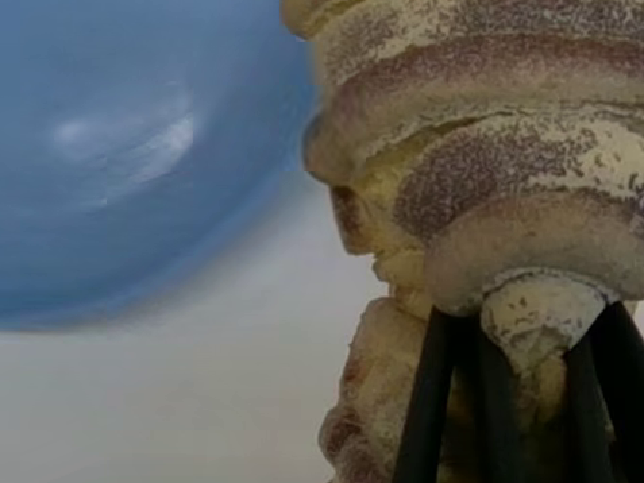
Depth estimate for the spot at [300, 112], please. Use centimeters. 24.5 cm
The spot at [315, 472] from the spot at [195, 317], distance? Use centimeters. 5.7 cm
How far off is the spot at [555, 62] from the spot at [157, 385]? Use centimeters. 19.6 cm
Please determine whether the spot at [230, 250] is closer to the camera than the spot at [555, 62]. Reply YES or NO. NO
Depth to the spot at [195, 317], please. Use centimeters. 26.3 cm
